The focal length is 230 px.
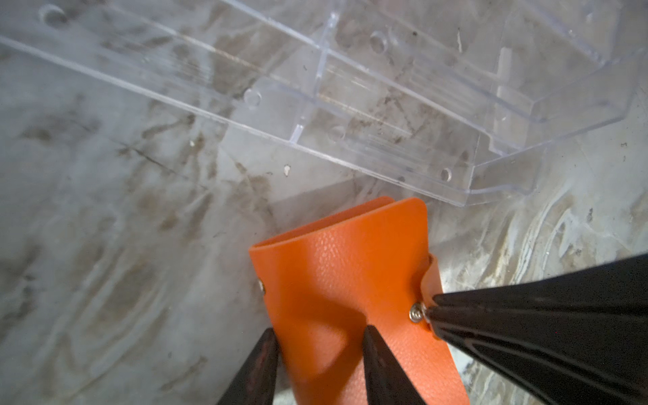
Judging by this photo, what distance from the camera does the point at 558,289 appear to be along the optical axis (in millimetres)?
66

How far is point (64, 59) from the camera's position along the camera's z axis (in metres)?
0.074

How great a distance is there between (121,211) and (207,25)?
0.071 meters

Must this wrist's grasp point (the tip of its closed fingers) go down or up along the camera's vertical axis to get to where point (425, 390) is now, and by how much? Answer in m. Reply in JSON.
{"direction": "down", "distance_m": 0.023}

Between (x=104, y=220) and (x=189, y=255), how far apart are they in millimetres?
30

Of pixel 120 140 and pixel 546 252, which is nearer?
pixel 120 140

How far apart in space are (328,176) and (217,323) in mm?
73

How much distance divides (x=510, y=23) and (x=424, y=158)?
92mm

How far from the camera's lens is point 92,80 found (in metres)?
0.076

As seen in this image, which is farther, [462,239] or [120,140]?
[462,239]

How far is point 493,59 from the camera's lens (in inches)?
4.96

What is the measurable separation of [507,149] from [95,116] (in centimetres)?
19.4

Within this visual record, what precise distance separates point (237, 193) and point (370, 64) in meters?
0.081

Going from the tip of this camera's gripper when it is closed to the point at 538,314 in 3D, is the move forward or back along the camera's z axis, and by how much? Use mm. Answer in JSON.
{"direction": "back", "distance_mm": 28}

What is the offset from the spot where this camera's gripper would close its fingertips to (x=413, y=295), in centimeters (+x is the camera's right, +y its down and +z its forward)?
(4.1, -1.7, 0.5)

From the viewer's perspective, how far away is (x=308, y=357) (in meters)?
0.088

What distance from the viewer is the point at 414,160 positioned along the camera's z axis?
115mm

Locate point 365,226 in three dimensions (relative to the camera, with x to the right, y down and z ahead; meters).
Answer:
(0.017, 0.005, 0.087)

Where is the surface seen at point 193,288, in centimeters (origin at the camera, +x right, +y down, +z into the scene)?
(-4.9, 2.7, 8.9)

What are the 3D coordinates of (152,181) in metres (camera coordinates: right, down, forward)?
(-0.061, -0.011, 0.083)

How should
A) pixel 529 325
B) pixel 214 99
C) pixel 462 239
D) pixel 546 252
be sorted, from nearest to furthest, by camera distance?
pixel 529 325 < pixel 214 99 < pixel 462 239 < pixel 546 252

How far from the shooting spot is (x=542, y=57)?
0.137m

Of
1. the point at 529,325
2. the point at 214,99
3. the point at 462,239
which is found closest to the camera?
the point at 529,325

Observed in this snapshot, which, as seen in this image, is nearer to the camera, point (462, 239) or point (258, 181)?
point (258, 181)

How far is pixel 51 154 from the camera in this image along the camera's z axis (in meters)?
0.074

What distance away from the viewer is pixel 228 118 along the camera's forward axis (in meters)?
0.089

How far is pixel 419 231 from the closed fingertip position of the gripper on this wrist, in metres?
0.061
